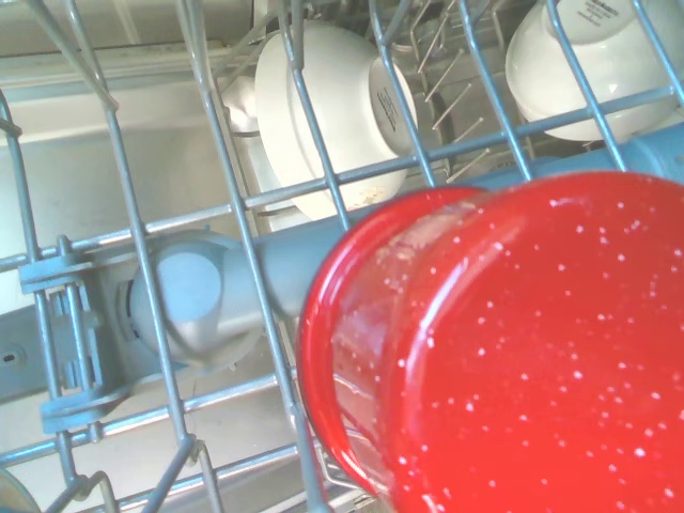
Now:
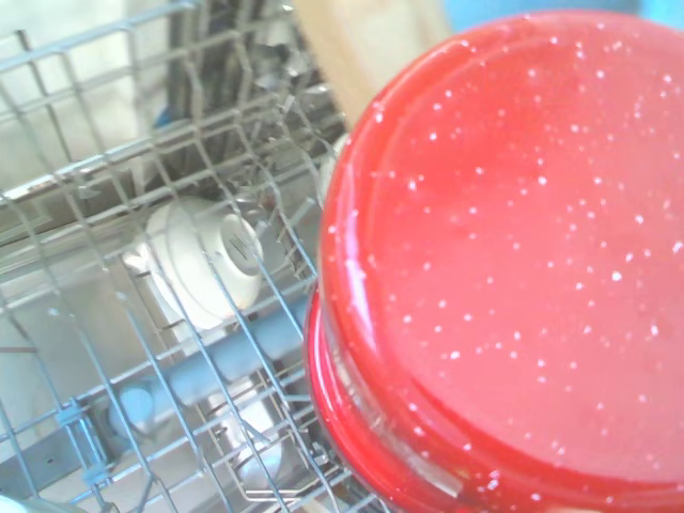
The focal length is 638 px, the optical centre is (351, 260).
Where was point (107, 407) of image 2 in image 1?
[131, 279]
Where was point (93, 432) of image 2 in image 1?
[88, 320]
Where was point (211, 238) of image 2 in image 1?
[353, 87]
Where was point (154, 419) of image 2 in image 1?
[217, 324]
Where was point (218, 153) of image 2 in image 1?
out of view
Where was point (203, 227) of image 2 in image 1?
[346, 68]
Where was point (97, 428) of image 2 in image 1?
[103, 314]
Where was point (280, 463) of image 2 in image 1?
hidden
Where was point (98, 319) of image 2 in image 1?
[172, 178]
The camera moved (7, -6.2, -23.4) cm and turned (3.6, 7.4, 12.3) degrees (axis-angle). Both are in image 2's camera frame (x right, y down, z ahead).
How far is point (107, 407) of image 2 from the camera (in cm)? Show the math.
Same point in image 1: (131, 279)
Lens distortion: small
With the camera's turn undone = (131, 279) rotated by (-3.6, -7.4, -12.3) degrees = (47, 380)
Parallax in x = 47 − 107 = -60 px
Pixels from centre = 47 − 351 = -304 px
Depth = (focal length × move right − pixels from centre × move ahead) ÷ parallax = (638 × 7 − (-304) × (-23.4)) ÷ (-60) = (4466 − 7113.6) ÷ (-60) = -2647.6 ÷ (-60) = 44.1 cm
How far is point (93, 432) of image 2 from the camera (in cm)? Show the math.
Same point in image 1: (88, 320)
Lens distortion: small
With the camera's turn undone = (88, 320) rotated by (-3.6, -7.4, -12.3) degrees = (8, 434)
Parallax in x = 8 − 93 = -85 px
Pixels from centre = 8 − 351 = -343 px
Depth = (focal length × move right − pixels from centre × move ahead) ÷ parallax = (638 × 7 − (-343) × (-23.4)) ÷ (-85) = (4466 − 8026.2) ÷ (-85) = -3560.2 ÷ (-85) = 41.9 cm
